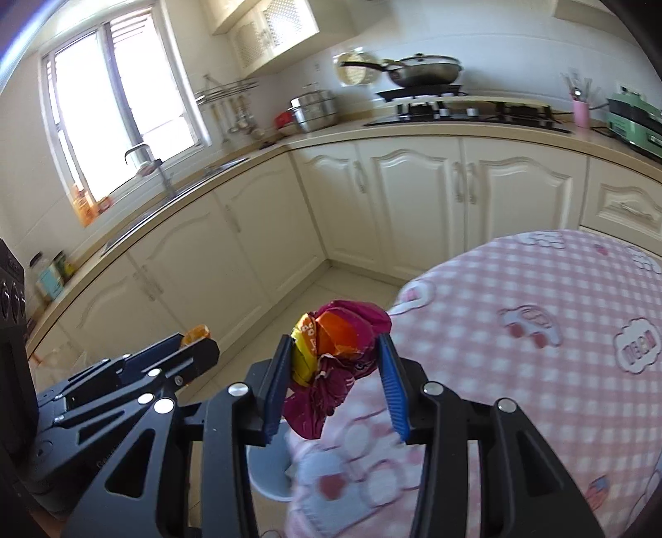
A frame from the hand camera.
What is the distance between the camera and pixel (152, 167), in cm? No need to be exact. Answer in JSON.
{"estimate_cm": 99}
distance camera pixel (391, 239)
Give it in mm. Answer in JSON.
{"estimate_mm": 1089}
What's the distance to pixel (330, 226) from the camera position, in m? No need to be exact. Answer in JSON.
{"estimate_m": 1.31}
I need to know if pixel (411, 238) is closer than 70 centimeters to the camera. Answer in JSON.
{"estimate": false}
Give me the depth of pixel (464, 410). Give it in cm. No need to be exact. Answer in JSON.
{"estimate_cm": 6}
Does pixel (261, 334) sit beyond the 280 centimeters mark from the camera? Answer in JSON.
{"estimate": false}
